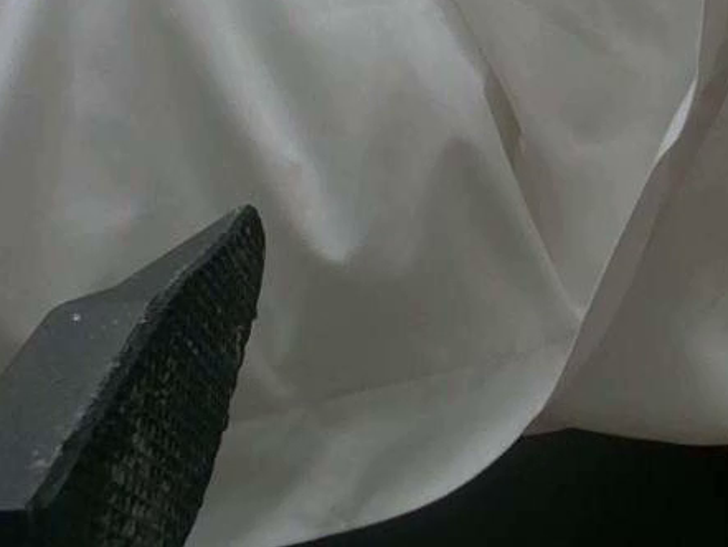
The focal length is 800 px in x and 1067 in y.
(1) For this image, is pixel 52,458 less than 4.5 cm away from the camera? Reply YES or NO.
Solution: NO.
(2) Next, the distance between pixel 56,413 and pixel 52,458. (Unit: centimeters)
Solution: approx 0.6 cm
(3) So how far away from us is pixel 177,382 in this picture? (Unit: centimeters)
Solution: Estimated at 10.3 cm.
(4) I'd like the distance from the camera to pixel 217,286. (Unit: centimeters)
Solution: I'd estimate 11.2 cm.
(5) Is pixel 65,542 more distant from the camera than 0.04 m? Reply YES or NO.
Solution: YES.
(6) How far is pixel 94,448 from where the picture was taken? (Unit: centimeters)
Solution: Looks like 8.7 cm.
